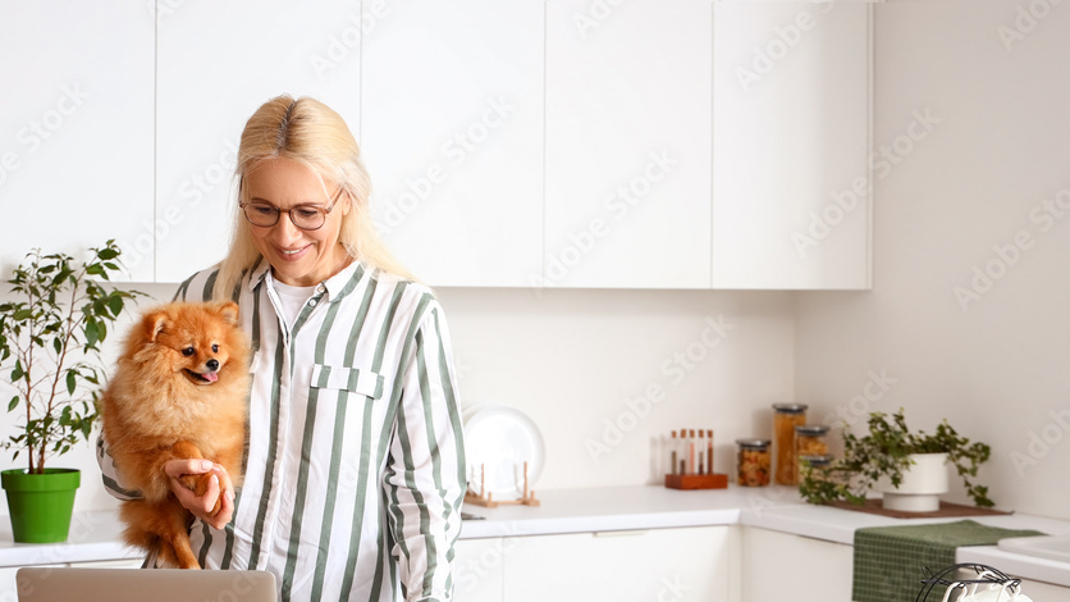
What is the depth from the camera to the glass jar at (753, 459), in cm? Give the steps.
Edges: (753, 438), (753, 486)
Physical span parallel to the image plane: about 15.1 cm
Apparent span = 486 - 438 = 48 px
Focal length: about 1240 px
Depth = focal length * physical span / apparent span = 1240 * 15.1 / 48 = 390.1 cm
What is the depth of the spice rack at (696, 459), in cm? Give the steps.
Edges: (664, 479), (728, 479)
Physical span parallel to the image plane: about 19.6 cm
Apparent span = 728 - 664 = 64 px
Depth = focal length * physical span / apparent span = 1240 * 19.6 / 64 = 379.8 cm
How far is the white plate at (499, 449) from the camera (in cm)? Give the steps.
Edges: (503, 405), (503, 503)
Physical span parallel to the image plane: about 27.6 cm
Apparent span = 503 - 405 = 98 px
Depth = focal length * physical span / apparent span = 1240 * 27.6 / 98 = 349.2 cm
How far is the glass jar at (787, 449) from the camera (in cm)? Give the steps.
Edges: (789, 402), (789, 485)
Physical span parallel to the image plane: about 25.8 cm
Apparent span = 485 - 402 = 83 px
Depth = focal length * physical span / apparent span = 1240 * 25.8 / 83 = 385.4 cm
